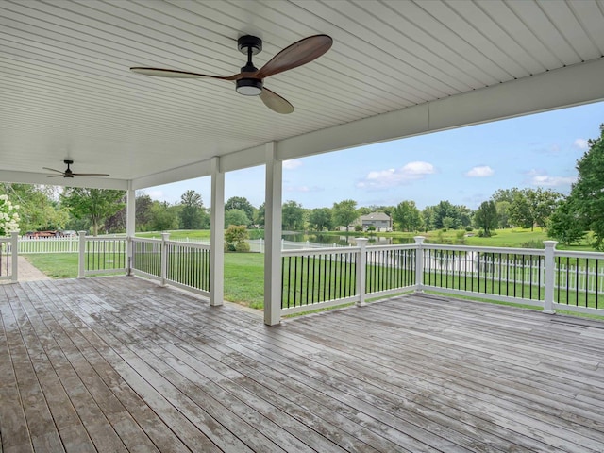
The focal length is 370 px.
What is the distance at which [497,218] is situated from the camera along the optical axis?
12.8 meters

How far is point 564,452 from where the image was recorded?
2145 millimetres

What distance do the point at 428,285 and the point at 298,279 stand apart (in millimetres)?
5232

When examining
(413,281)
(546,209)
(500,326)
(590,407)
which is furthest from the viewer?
(546,209)

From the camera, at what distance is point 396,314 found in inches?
213

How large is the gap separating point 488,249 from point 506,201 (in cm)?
793

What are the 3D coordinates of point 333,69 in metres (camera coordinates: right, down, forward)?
(0.22, -1.12, 2.61)

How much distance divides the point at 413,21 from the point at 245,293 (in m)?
7.57

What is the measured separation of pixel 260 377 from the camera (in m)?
3.17

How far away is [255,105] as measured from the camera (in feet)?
11.2

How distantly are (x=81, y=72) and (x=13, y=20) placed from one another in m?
0.71

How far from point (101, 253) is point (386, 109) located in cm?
885

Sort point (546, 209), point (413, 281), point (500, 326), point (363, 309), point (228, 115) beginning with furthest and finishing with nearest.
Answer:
1. point (546, 209)
2. point (413, 281)
3. point (363, 309)
4. point (500, 326)
5. point (228, 115)

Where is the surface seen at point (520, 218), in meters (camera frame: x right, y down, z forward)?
(7.38, -0.27, 12.43)

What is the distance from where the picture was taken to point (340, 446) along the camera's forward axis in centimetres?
218

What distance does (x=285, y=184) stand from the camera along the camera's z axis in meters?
18.4

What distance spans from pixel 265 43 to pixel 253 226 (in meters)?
14.7

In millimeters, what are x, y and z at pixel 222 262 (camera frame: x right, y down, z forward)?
(-1348, 614, 6219)

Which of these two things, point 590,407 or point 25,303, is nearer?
point 590,407

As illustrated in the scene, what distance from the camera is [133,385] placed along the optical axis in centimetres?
301

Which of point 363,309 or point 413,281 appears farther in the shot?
point 413,281

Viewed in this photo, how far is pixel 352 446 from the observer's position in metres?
2.18

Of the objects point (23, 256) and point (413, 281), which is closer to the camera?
point (413, 281)
